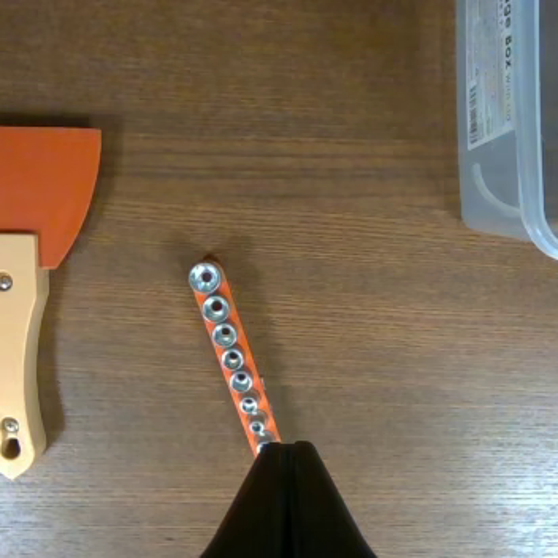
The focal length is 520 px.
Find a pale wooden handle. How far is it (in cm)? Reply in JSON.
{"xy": [8, 276], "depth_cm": 26.0}
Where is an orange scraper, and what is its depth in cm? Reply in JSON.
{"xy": [0, 179], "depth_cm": 25.6}
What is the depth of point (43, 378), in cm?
28.1
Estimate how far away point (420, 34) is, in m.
0.27
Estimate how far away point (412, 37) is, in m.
0.27
